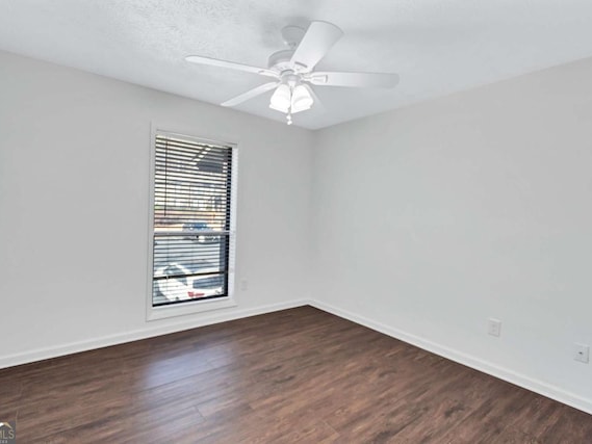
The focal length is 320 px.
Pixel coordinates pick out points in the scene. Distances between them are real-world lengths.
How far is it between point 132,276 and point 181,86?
5.91 ft

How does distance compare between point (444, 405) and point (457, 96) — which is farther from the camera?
point (457, 96)

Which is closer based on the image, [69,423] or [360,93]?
[69,423]

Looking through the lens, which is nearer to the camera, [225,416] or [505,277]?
[225,416]

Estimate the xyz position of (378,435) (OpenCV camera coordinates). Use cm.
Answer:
(47, 122, 187)

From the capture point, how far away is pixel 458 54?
2.25m

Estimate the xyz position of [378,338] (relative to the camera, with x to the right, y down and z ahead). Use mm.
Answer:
(834, 1190, 3340)

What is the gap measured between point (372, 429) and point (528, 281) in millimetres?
1641

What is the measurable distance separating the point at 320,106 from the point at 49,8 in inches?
87.6

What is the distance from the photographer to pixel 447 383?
250 centimetres

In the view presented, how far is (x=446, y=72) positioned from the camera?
8.30 ft

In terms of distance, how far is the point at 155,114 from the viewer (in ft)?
9.87

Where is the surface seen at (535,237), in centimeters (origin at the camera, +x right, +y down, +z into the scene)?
(178, 12, 249)

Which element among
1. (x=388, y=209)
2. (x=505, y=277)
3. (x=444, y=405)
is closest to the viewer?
(x=444, y=405)

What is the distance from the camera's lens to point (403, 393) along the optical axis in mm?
2321

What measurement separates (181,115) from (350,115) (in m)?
1.83

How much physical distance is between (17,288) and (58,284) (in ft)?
0.86

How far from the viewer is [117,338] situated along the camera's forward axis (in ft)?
9.42

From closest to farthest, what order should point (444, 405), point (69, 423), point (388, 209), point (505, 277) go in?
point (69, 423)
point (444, 405)
point (505, 277)
point (388, 209)

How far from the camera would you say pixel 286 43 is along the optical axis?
2048mm

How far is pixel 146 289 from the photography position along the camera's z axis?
3034 millimetres

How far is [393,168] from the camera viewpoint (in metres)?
3.44

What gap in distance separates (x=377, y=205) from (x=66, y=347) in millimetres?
3224
